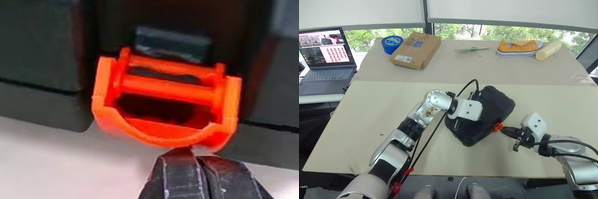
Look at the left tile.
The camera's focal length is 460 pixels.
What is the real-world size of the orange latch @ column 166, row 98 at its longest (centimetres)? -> Roughly 2.5 cm at its longest.
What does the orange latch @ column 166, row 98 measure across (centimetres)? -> I'd say 1.5 cm.
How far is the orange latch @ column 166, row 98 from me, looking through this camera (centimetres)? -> It's 7.9 cm away.
